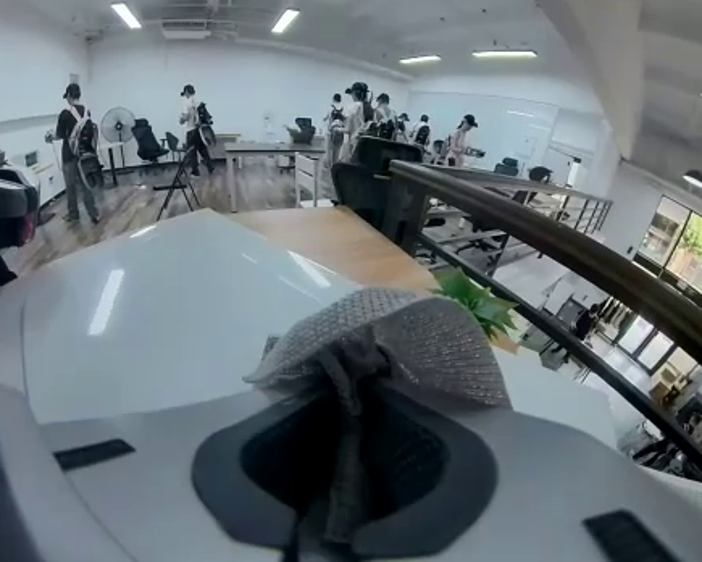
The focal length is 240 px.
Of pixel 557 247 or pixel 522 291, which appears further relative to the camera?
pixel 522 291

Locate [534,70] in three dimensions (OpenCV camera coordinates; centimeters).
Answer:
(333.5, -375.8, 282.9)

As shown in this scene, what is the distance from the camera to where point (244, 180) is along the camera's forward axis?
3.911 meters

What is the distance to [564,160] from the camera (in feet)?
10.667

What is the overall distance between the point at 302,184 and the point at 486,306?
1.760 m

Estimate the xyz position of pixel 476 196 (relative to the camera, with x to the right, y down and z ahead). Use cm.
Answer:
(39.7, -26.3, 68.9)

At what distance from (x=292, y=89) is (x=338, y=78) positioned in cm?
108.3

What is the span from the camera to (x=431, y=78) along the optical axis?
4.341 m

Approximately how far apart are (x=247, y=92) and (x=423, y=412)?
6.076m

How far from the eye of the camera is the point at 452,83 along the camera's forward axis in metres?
4.083

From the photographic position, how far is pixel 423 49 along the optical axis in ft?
12.830

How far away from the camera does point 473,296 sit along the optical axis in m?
0.435

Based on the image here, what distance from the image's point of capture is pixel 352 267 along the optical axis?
0.721 metres

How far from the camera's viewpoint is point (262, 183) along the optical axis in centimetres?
391.3

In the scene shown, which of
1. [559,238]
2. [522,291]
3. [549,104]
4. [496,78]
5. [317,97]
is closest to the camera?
[559,238]

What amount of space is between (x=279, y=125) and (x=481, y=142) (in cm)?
441.9

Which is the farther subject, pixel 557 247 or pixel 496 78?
pixel 496 78

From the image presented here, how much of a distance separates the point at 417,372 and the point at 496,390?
3.4 centimetres

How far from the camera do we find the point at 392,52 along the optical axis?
4397 mm

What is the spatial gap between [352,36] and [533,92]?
4135mm

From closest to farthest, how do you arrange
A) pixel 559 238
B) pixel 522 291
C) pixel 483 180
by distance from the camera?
pixel 559 238
pixel 483 180
pixel 522 291

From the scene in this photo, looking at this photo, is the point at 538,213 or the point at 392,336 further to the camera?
the point at 538,213

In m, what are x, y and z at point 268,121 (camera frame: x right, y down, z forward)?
(-1.852, -3.458, 4.625)
